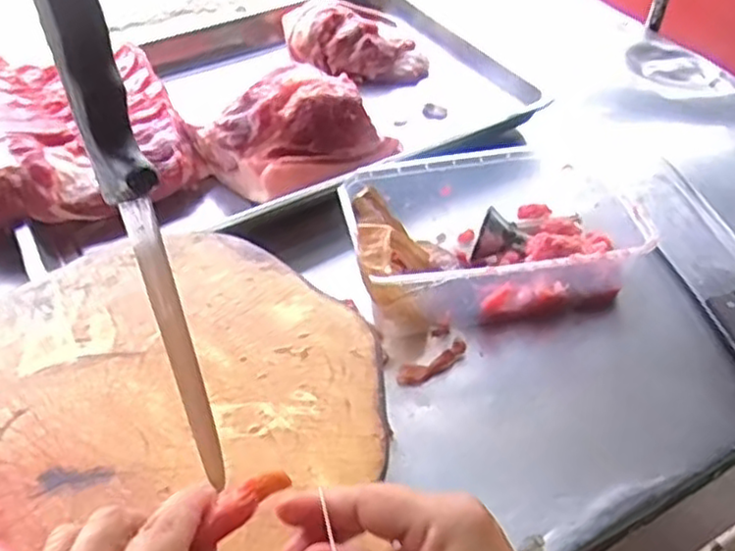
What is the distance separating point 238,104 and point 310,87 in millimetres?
76

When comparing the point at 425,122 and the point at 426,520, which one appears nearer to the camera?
the point at 426,520

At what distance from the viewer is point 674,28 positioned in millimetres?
1807

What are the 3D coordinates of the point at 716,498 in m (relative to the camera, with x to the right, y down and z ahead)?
(0.559, 0.357, 1.122)

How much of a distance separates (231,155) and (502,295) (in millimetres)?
313

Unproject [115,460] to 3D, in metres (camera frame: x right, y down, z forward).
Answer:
(-0.153, 0.112, 0.425)

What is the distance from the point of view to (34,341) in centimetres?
48.2

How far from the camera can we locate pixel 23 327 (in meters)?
0.50

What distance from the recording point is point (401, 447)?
54.0cm

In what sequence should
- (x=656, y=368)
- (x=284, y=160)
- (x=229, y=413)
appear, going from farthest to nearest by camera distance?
(x=284, y=160), (x=656, y=368), (x=229, y=413)

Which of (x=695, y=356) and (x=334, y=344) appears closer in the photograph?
(x=334, y=344)

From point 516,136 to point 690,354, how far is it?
1.123ft

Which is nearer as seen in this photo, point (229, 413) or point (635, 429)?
point (229, 413)

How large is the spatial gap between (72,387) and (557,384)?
1.234 ft

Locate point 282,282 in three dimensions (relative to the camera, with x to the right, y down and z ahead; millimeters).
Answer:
(-65, 6, 534)

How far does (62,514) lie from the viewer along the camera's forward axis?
0.40 meters

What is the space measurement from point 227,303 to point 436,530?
0.28 m

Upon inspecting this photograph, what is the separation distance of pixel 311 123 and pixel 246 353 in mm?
306

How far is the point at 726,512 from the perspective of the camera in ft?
3.67

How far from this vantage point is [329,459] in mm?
426

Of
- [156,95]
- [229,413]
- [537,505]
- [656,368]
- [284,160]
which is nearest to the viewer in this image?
[229,413]

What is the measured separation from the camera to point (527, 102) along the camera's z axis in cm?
82.0

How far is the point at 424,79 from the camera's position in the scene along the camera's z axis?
2.946ft
